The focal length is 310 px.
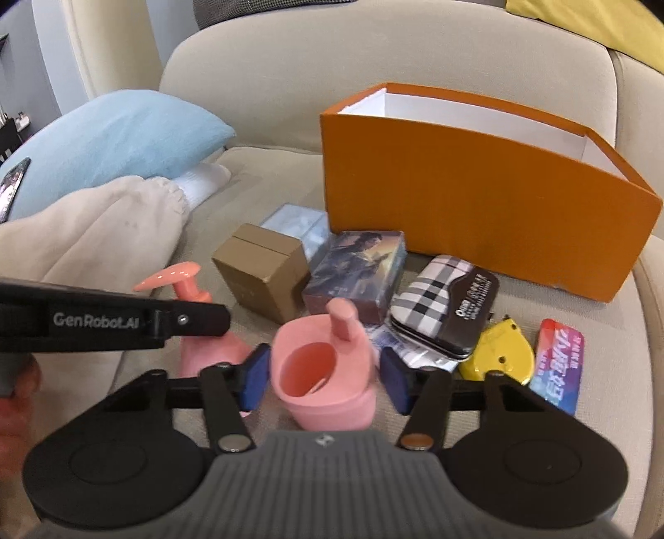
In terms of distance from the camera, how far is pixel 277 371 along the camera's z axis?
0.433 feet

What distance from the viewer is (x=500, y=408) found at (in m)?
0.065

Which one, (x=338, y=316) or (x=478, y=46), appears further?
(x=478, y=46)

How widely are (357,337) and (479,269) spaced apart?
136 millimetres

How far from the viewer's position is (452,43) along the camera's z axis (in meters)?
0.326

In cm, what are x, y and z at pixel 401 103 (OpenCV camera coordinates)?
(9.8, -23.5, 35.8)

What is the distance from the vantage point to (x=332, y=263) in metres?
0.252

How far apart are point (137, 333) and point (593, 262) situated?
309mm

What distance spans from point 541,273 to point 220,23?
717mm

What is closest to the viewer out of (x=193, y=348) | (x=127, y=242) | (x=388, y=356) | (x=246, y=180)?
(x=388, y=356)

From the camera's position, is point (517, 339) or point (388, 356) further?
point (517, 339)

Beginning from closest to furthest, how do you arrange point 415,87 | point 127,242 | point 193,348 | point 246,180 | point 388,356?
1. point 388,356
2. point 193,348
3. point 127,242
4. point 415,87
5. point 246,180

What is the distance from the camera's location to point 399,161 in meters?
0.222

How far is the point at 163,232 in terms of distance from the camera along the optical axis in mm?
315

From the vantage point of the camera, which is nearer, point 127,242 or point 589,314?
point 589,314

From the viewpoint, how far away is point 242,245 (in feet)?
0.787

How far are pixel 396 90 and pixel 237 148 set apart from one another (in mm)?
327

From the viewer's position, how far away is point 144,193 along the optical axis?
0.982 feet

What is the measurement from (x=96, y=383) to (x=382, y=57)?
546 millimetres

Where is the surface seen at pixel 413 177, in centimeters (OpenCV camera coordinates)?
(6.6, -8.0, 22.6)

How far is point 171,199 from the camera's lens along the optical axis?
33.3 cm

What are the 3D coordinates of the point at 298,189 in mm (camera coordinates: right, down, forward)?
(-38, -119, 398)

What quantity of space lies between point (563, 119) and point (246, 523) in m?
0.460
